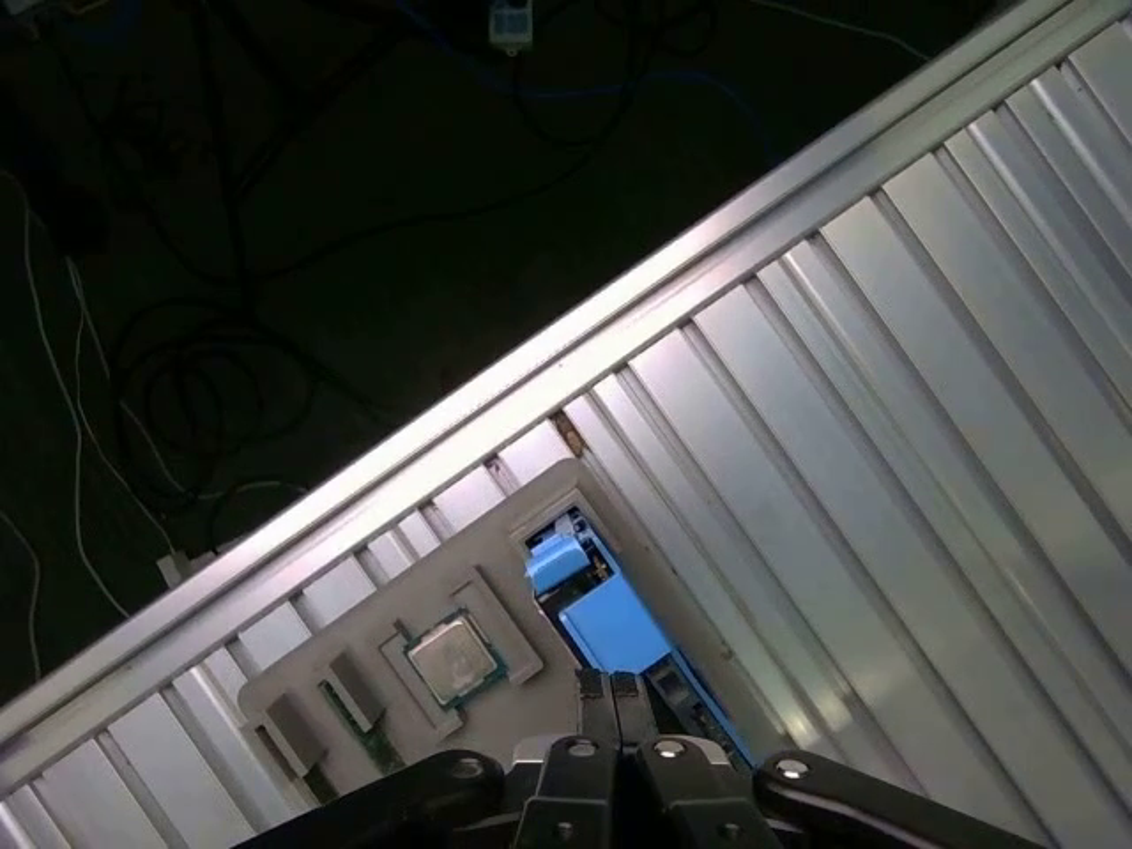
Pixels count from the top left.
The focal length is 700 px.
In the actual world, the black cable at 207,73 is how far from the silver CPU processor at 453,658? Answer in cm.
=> roughly 98.9 centimetres
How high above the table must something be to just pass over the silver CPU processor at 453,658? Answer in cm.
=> roughly 2.1 centimetres
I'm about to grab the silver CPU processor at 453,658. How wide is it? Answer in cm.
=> roughly 3.3 centimetres
